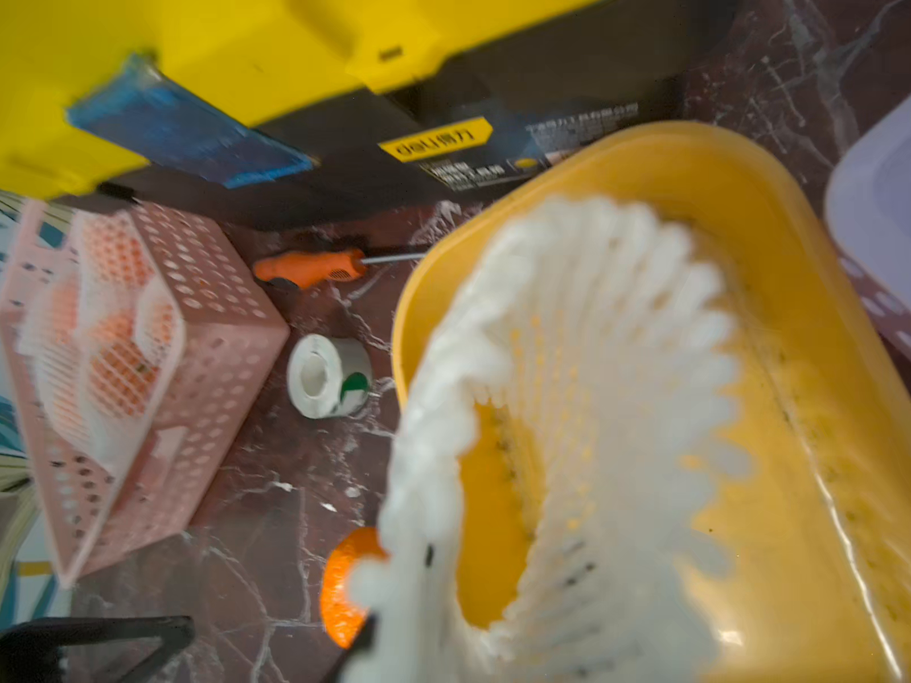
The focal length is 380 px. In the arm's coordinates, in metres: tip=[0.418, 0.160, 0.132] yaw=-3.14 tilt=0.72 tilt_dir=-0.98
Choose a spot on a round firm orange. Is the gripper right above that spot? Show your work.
Round firm orange: pixel (343, 617)
Where the gripper would land: (599, 469)
Offset right in the image ≈ -0.136 m
Offset up in the image ≈ -0.083 m
Image right, in the arm's axes = (cos(yaw), sin(yaw)) = (cos(-3.14), sin(-3.14)) = (-1.000, -0.002)
Image up, in the arm's axes = (-sin(yaw), cos(yaw)) = (0.002, -1.000)
Move = offset right * image right + offset up * image up = -0.136 * (-1.000, -0.002) + (-0.083) * (0.002, -1.000) = (0.136, 0.083) m
New position = tip + move = (0.418, 0.160) + (0.136, 0.083) = (0.554, 0.243) m
Length of the move = sqrt(0.136^2 + 0.083^2) = 0.159 m
Lined up (within 0.02 m)? 0.159 >= 0.02, so no
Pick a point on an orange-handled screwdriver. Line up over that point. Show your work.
Orange-handled screwdriver: pixel (305, 268)
Where the gripper would land: (599, 469)
Offset right in the image ≈ -0.202 m
Offset up in the image ≈ 0.116 m
Image right, in the arm's axes = (cos(yaw), sin(yaw)) = (cos(-3.14), sin(-3.14)) = (-1.000, -0.002)
Image up, in the arm's axes = (-sin(yaw), cos(yaw)) = (0.002, -1.000)
Move = offset right * image right + offset up * image up = -0.202 * (-1.000, -0.002) + 0.116 * (0.002, -1.000) = (0.202, -0.116) m
New position = tip + move = (0.418, 0.160) + (0.202, -0.116) = (0.620, 0.044) m
Length of the move = sqrt(0.202^2 + (-0.116)^2) = 0.233 m
Lined up before the move (within 0.02 m)? 0.233 >= 0.02, so no
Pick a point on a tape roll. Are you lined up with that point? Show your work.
Tape roll: pixel (328, 363)
Where the gripper would land: (599, 469)
Offset right in the image ≈ -0.172 m
Offset up in the image ≈ 0.052 m
Image right, in the arm's axes = (cos(yaw), sin(yaw)) = (cos(-3.14), sin(-3.14)) = (-1.000, -0.002)
Image up, in the arm's axes = (-sin(yaw), cos(yaw)) = (0.002, -1.000)
Move = offset right * image right + offset up * image up = -0.172 * (-1.000, -0.002) + 0.052 * (0.002, -1.000) = (0.172, -0.052) m
New position = tip + move = (0.418, 0.160) + (0.172, -0.052) = (0.590, 0.108) m
Length of the move = sqrt(0.172^2 + (-0.052)^2) = 0.180 m
Lined up (within 0.02 m)? 0.180 >= 0.02, so no
